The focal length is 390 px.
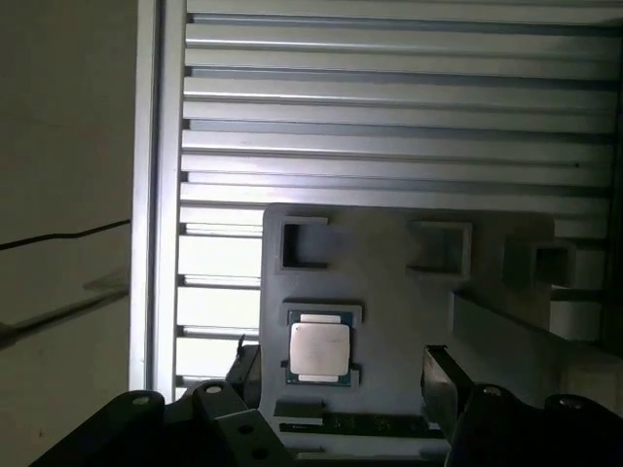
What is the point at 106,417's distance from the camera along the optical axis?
90 millimetres

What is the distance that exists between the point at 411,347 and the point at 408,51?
0.730 ft

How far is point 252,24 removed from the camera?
11.32 inches

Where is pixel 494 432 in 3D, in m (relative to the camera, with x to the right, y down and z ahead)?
(0.041, 0.044, 0.086)

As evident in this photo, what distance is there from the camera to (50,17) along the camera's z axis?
112.7cm

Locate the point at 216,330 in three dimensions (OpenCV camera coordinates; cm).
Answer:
(-7.4, 7.2, 29.8)

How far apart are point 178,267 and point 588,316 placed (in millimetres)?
317

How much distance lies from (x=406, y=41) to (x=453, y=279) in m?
0.180

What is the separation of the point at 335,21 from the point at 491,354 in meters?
0.255

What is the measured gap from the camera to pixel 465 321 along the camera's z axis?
0.867 feet

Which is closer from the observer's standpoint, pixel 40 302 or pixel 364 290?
pixel 364 290

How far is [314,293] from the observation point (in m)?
0.287

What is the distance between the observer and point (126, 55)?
1.125 meters

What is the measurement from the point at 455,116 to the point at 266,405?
0.852 feet

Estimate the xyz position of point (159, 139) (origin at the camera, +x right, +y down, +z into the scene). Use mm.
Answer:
(-118, -76, 295)

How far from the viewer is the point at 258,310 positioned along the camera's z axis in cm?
29.6

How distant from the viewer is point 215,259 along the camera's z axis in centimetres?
29.6

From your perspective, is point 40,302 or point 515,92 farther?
point 40,302

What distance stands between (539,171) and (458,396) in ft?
0.782

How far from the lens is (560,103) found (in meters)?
0.285

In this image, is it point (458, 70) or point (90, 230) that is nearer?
point (458, 70)
